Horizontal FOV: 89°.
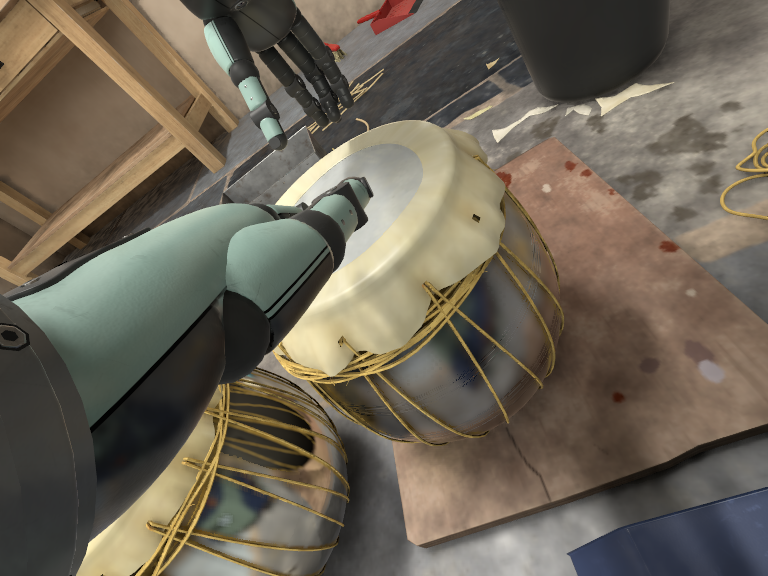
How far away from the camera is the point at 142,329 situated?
63 millimetres

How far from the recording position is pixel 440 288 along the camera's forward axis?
10.58 inches

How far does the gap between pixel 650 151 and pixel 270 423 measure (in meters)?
0.654

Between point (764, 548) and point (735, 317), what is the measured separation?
0.245 meters

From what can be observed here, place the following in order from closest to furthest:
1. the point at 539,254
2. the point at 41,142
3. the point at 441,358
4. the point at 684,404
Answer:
1. the point at 441,358
2. the point at 539,254
3. the point at 684,404
4. the point at 41,142

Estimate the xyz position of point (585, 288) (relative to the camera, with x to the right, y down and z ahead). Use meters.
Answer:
(0.256, 0.001, 0.500)

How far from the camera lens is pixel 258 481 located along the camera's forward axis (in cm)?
36.8

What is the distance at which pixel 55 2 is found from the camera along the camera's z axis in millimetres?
1382

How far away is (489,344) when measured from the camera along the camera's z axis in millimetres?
305

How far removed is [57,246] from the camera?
207.5 cm

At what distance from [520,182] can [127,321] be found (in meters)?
0.697

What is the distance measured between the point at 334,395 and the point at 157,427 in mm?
297

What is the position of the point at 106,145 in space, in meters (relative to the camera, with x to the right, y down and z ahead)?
(-1.608, -0.826, 2.283)

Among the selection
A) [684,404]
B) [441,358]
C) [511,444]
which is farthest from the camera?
[511,444]

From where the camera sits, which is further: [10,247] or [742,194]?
[10,247]

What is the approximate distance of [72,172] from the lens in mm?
2365

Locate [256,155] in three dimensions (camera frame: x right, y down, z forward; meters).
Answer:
(-0.547, -0.568, 1.688)

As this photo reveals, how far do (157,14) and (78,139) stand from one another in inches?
34.34

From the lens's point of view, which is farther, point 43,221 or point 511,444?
point 43,221

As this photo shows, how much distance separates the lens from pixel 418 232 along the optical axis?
260 mm

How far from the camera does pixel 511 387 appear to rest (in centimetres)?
33.8

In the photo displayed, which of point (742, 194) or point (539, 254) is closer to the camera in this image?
point (539, 254)

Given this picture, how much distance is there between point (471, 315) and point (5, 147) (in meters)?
3.036
